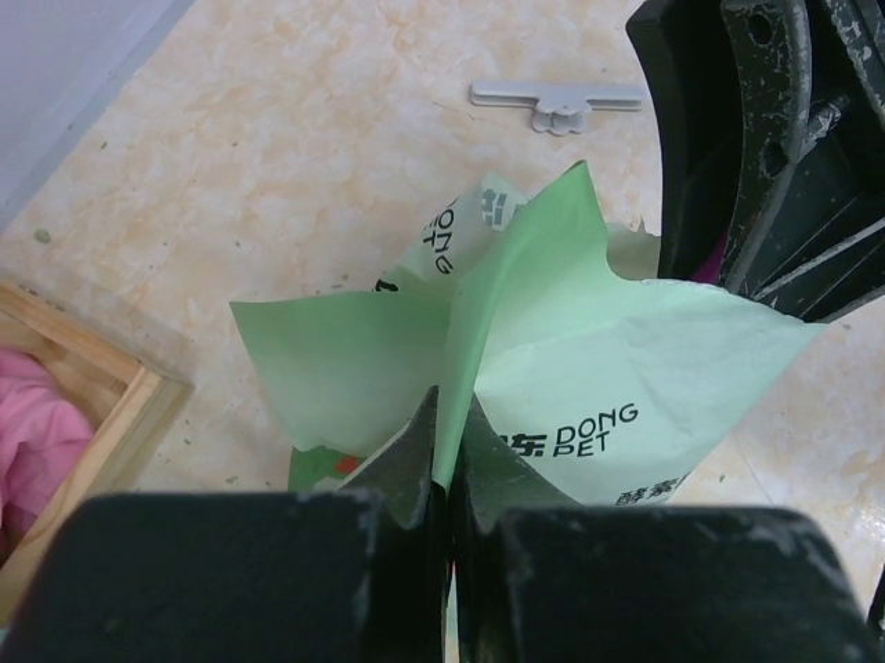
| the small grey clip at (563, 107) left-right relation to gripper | right |
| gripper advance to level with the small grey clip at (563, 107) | 355 millimeters |
